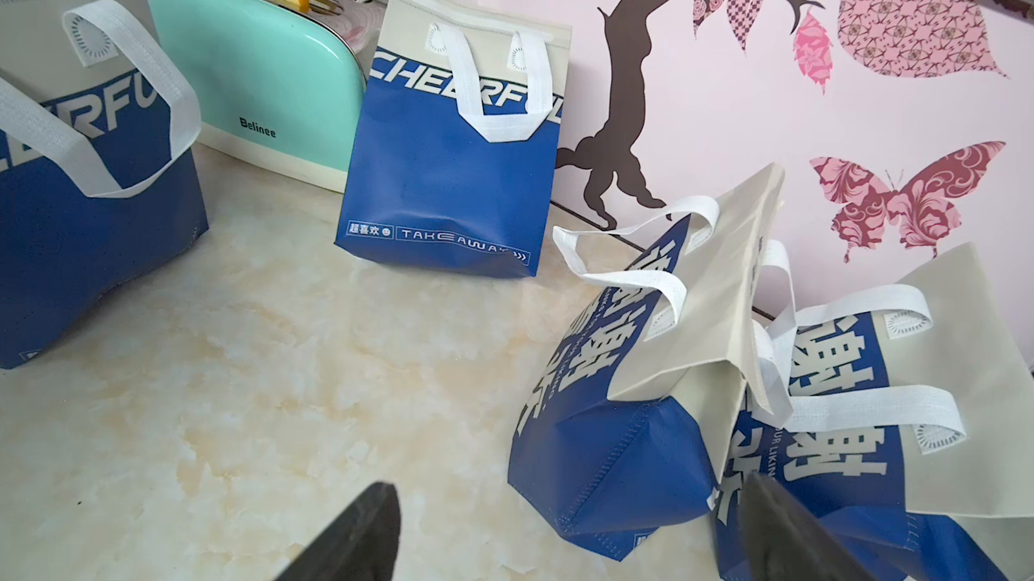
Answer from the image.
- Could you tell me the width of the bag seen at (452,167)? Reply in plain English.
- The bag seen at (452,167) has a width of 19.1 centimetres.
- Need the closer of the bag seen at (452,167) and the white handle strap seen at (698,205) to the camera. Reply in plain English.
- Between the bag seen at (452,167) and the white handle strap seen at (698,205), the one closer to the camera is the white handle strap.
